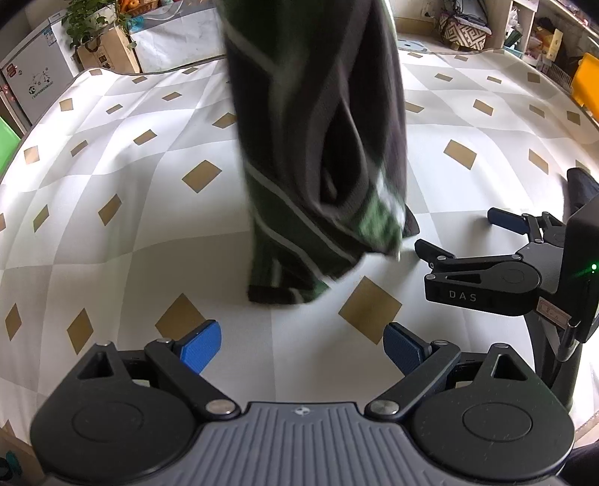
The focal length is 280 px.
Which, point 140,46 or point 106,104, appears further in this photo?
point 140,46

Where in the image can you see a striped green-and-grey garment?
[318, 150]

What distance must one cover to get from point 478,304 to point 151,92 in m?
0.814

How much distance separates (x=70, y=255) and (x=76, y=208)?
0.314 feet

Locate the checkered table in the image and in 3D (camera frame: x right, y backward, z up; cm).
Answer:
(131, 232), at (-21.4, -30.4, 3.4)

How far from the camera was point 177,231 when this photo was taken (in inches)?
11.24

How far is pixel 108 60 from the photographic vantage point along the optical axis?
3.000 feet

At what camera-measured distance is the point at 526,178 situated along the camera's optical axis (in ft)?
0.958

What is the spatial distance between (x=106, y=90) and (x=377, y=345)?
3.051ft

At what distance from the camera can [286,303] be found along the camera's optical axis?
0.234 meters

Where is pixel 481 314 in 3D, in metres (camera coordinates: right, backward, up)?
(0.165, -0.214, -0.050)

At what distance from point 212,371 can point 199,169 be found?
0.810ft

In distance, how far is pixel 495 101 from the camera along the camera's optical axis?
0.428m

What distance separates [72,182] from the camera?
1.203 feet

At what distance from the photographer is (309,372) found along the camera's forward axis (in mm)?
208

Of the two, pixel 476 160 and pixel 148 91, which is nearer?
pixel 476 160

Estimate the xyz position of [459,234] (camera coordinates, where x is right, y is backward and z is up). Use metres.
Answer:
(0.164, -0.258, 0.026)

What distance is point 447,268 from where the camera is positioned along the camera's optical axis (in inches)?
7.55
